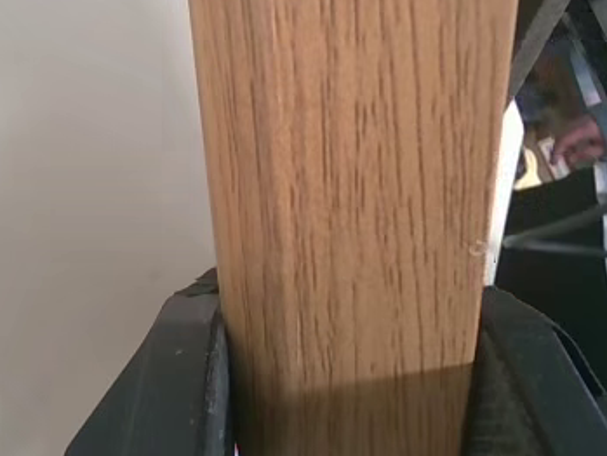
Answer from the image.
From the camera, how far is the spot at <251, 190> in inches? 2.6 inches
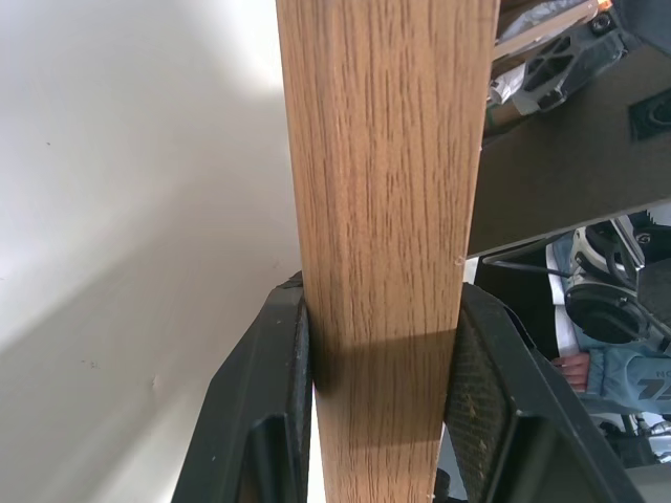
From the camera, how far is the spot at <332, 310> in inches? 2.8 inches
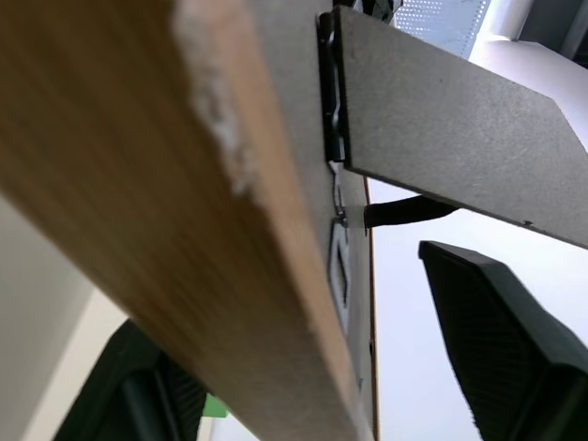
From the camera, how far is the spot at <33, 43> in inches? 1.5 inches
